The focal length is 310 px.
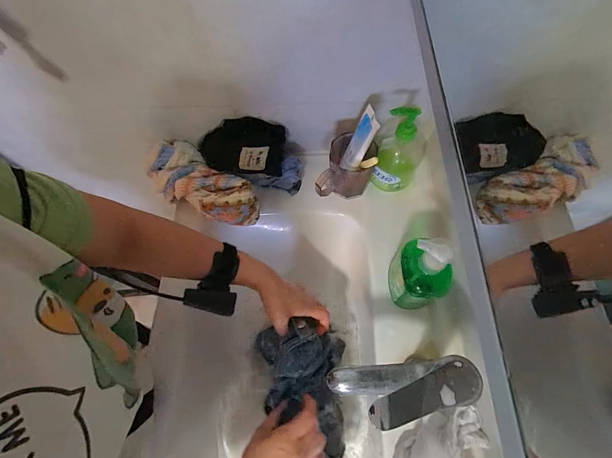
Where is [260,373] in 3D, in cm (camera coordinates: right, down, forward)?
(-8.3, 26.5, 56.0)

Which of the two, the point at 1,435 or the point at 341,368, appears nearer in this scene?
the point at 1,435

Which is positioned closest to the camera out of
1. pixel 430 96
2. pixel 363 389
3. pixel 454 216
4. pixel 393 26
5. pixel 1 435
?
pixel 1 435

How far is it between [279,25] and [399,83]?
0.628 ft

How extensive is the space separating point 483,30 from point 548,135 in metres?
0.28

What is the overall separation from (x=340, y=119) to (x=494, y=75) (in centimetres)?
22.9

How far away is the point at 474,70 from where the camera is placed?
42.7 centimetres

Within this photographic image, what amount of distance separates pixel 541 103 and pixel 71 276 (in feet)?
2.20

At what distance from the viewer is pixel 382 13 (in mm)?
375

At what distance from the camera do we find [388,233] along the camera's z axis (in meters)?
0.57

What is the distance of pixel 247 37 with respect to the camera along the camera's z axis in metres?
0.40

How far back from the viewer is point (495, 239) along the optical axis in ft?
1.78

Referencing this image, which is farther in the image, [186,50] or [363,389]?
[186,50]

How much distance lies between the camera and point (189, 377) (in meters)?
0.54

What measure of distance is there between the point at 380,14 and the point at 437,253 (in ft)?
0.97

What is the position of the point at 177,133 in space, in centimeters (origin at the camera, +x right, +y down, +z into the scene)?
(-23.3, -17.2, 55.6)

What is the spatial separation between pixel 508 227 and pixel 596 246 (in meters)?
0.16

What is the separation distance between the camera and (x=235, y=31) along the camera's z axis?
0.39 m

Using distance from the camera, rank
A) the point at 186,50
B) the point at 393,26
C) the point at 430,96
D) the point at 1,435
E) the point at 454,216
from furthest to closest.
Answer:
the point at 454,216 → the point at 430,96 → the point at 186,50 → the point at 393,26 → the point at 1,435

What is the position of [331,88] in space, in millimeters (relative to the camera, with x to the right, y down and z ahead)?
(39, -215, 470)

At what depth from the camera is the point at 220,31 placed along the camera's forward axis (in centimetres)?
39.4

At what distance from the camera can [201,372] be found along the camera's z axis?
0.55 metres

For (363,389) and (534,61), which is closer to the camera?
(363,389)
